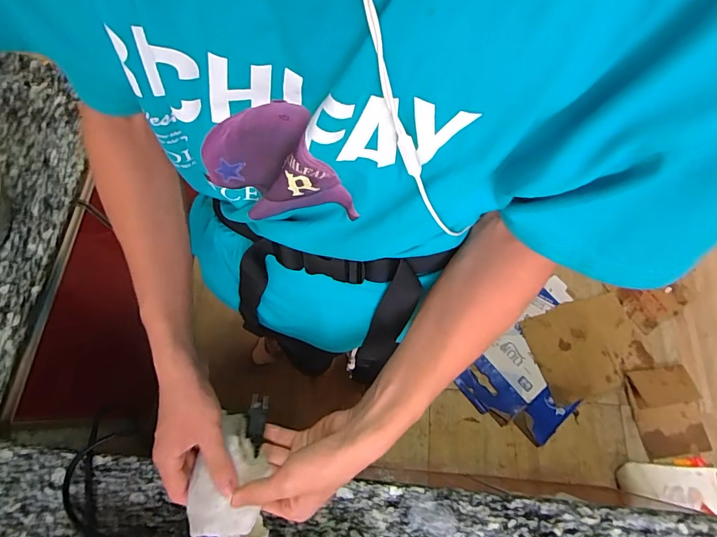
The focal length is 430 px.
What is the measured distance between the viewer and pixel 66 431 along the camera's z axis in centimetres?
85.9

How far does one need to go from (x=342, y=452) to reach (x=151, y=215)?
0.878 feet

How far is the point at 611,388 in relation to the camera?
1.377 meters

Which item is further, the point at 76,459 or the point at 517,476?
the point at 517,476

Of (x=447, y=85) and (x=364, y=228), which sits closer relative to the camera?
(x=447, y=85)

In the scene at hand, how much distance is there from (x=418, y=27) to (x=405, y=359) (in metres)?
0.279

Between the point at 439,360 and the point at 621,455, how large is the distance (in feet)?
4.119

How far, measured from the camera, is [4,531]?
525mm

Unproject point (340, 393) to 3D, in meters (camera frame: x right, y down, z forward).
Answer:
(-0.057, 0.371, 1.293)

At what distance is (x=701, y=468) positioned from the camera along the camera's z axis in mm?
1299

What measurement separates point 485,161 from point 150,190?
290 mm

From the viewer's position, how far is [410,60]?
186 mm

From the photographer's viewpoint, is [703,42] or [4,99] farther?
[4,99]

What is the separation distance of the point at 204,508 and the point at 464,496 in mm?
337

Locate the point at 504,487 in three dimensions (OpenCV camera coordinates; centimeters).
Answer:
(41.6, 62.4, 127.8)

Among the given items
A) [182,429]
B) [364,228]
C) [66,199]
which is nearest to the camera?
[364,228]

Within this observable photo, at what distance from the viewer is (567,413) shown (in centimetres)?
132.5

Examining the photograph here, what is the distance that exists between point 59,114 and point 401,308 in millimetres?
706

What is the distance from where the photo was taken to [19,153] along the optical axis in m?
0.679

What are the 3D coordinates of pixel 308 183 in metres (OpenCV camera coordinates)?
(-0.031, -0.052, 0.254)

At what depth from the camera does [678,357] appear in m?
1.412

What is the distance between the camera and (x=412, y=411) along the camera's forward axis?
1.212 feet

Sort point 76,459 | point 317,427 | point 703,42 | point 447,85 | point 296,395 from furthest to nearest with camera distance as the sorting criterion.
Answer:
point 296,395 → point 76,459 → point 317,427 → point 447,85 → point 703,42
